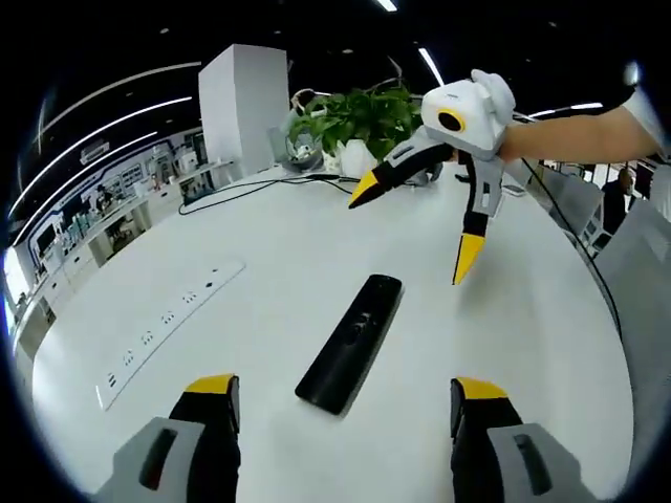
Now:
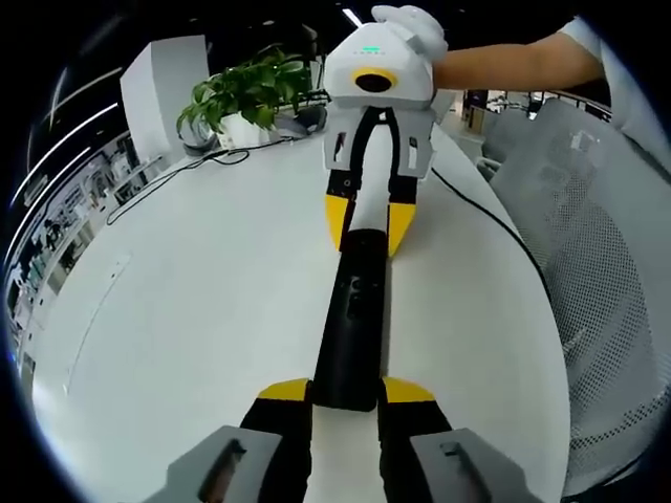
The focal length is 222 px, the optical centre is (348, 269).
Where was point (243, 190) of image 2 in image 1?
[394, 232]
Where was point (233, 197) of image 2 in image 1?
[384, 237]
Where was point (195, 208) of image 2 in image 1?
[332, 235]
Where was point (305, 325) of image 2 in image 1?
[519, 390]
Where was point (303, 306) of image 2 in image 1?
[514, 374]
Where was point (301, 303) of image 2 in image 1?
[512, 371]
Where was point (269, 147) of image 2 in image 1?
hidden
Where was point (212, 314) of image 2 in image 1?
[426, 381]
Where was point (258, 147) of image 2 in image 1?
hidden
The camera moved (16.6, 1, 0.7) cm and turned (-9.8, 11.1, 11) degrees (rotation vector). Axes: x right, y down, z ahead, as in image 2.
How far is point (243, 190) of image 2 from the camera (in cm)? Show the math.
Same point in image 1: (394, 232)
Lens distortion: too large to triangulate
Estimated depth ≈ 32.9 cm
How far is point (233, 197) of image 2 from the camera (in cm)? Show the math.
Same point in image 1: (384, 237)
Lens distortion: too large to triangulate
Estimated depth ≈ 31.7 cm
